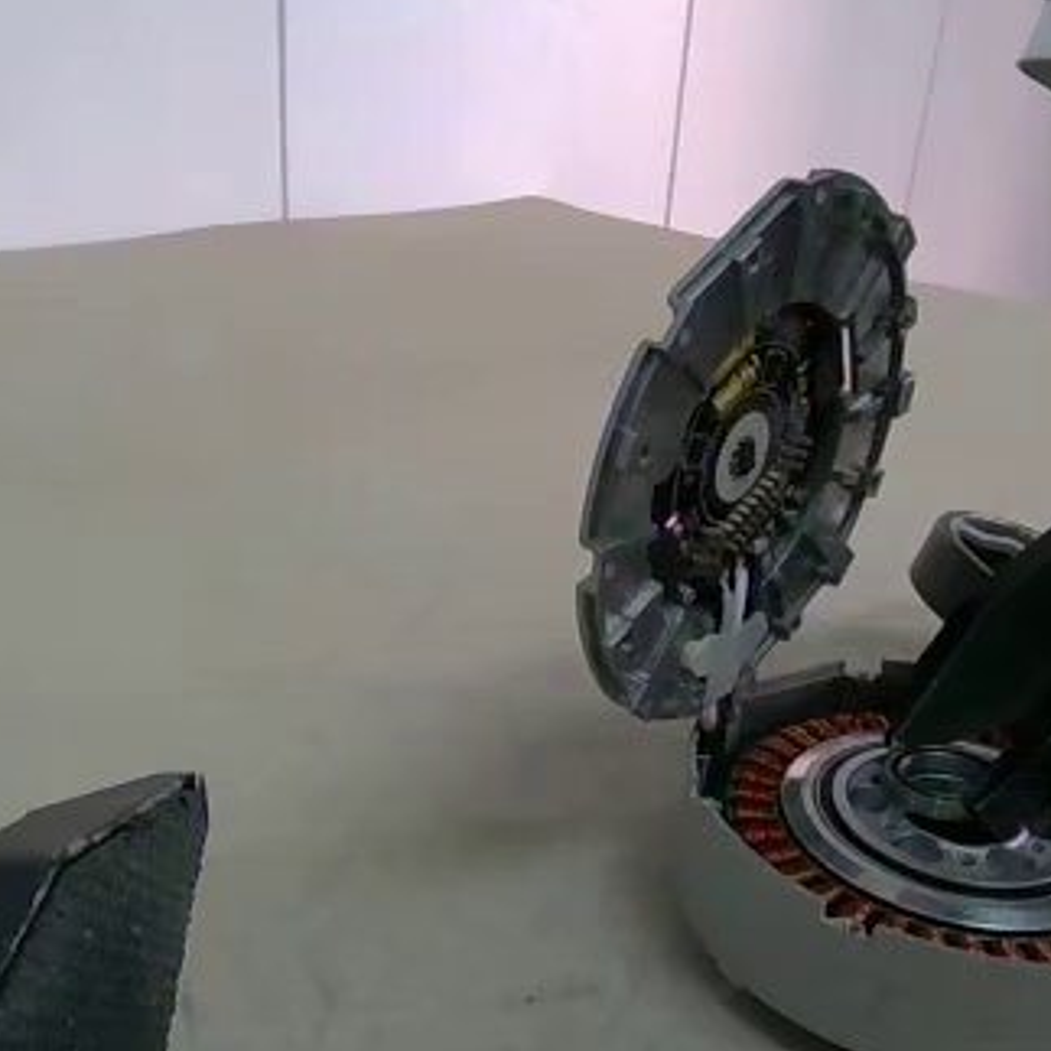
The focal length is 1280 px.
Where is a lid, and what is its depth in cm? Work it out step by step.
Location: (750, 418)
Endpoints: (645, 718), (844, 177)
Apparent size = √((844 - 645)² + (718 - 177)²) = 576 px
Actual size ≈ 8.8 cm
Distance = focal length × actual size / apparent size = 1280 × 8.8 / 576 = 19.6 cm
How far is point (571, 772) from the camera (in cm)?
26.9
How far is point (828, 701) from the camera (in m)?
0.250
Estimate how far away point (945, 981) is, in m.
0.191
